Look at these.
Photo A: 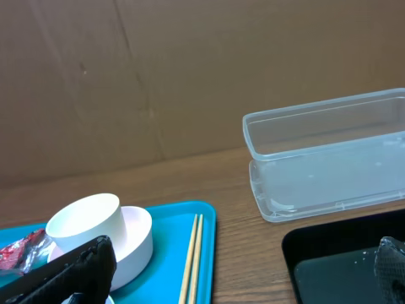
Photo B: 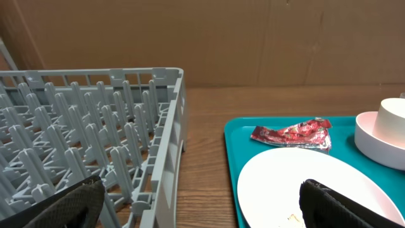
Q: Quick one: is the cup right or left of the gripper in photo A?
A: Left.
